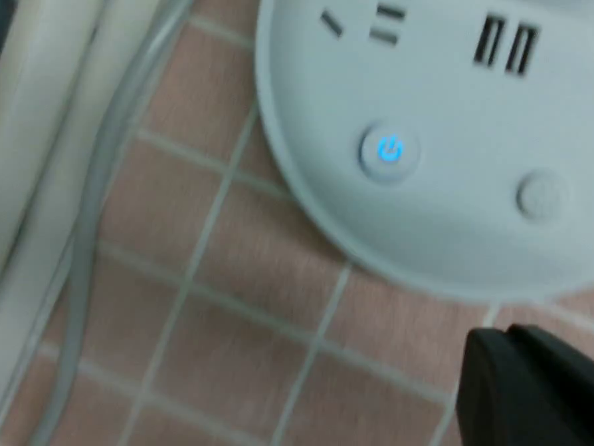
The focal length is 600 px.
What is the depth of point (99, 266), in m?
0.20
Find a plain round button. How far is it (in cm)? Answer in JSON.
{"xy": [539, 194], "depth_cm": 16.4}
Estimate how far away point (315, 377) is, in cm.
20.2
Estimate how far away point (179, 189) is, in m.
0.20
